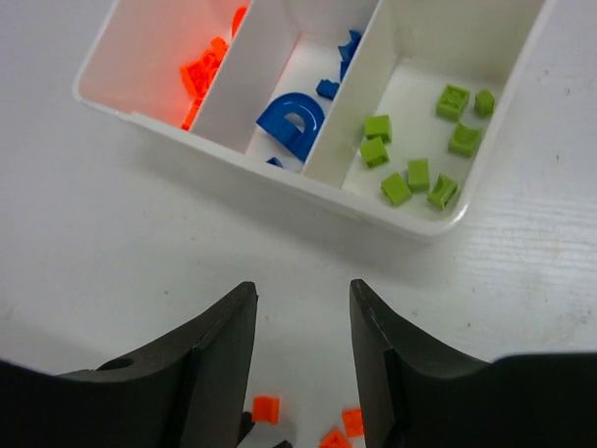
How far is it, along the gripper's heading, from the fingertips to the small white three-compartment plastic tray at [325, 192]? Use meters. 0.052 m
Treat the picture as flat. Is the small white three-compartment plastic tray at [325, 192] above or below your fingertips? above
